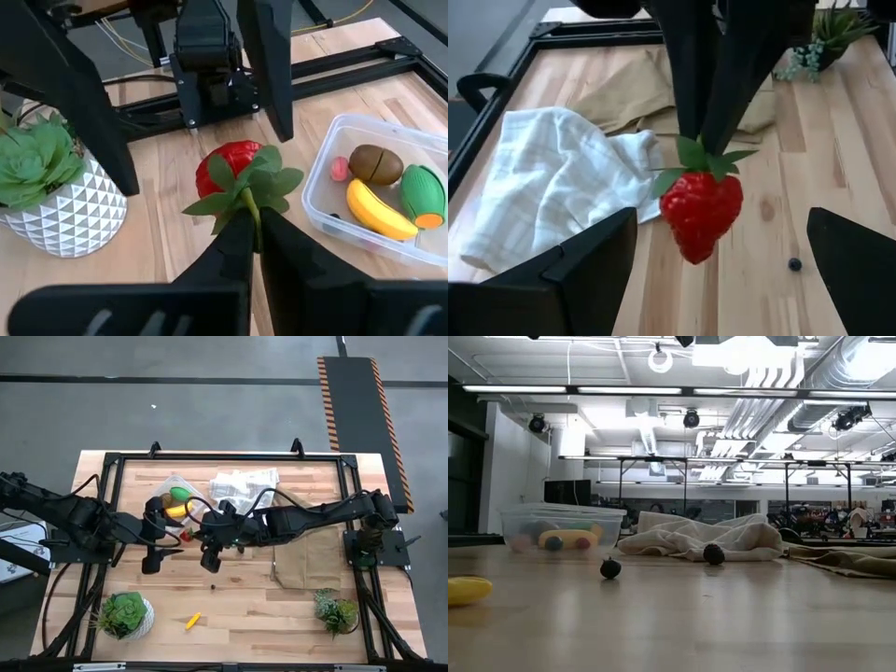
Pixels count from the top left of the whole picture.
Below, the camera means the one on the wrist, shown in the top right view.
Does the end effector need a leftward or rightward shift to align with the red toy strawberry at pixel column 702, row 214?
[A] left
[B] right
A

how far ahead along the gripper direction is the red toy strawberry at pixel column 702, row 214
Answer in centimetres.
1.0 centimetres

